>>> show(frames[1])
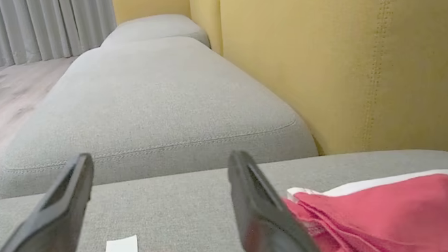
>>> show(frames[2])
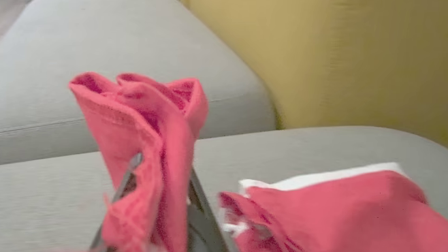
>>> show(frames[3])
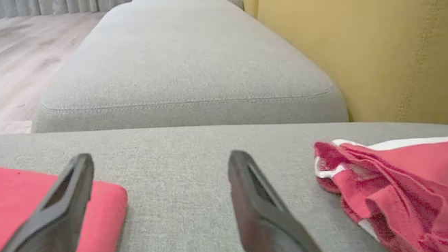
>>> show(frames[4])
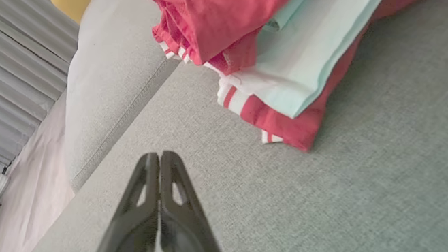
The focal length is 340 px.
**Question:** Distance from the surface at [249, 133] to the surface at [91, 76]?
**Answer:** 67.2 centimetres

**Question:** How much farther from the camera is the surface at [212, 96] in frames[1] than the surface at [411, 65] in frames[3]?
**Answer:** 12.3 centimetres

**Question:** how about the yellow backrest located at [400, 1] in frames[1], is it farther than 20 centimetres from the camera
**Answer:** yes

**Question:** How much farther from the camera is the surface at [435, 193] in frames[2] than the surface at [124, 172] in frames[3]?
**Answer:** 5.2 centimetres

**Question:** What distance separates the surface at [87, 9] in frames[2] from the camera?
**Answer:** 91.9 centimetres

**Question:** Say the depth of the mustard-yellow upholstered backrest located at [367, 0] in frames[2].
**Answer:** 45.6 centimetres

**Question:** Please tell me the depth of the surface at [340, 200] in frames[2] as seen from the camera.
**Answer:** 23.5 centimetres

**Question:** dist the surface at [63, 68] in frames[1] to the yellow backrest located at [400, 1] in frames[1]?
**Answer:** 287.0 centimetres

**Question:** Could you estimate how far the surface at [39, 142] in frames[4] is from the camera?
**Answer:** 298.6 centimetres

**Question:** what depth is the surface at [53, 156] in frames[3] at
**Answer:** 31.1 centimetres

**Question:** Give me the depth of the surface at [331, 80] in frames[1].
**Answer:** 57.9 centimetres

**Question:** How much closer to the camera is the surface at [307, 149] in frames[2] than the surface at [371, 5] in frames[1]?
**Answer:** 10.2 centimetres

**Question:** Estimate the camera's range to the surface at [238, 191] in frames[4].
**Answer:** 20.7 centimetres

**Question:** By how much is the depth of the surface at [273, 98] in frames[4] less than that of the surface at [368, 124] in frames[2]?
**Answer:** 35.5 centimetres

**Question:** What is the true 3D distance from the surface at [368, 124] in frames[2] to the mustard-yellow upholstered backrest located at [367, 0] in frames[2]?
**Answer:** 17.9 centimetres

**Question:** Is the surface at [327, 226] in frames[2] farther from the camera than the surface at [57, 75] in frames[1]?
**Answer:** no

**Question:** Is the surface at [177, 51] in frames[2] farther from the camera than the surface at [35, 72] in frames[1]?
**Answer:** no

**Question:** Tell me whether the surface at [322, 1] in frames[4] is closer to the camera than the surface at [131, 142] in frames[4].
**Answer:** yes

